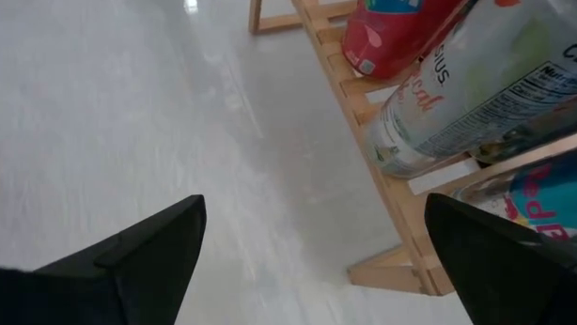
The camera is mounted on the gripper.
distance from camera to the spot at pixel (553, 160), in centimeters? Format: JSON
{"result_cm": 15.8}
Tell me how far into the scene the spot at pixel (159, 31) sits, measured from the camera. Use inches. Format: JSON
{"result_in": 17.1}
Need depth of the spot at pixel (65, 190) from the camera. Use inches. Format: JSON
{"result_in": 13.5}
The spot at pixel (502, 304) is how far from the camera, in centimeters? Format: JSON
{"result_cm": 7.4}
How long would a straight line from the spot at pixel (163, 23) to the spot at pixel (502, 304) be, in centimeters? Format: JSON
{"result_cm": 49.3}
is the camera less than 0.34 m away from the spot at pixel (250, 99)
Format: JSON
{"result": false}
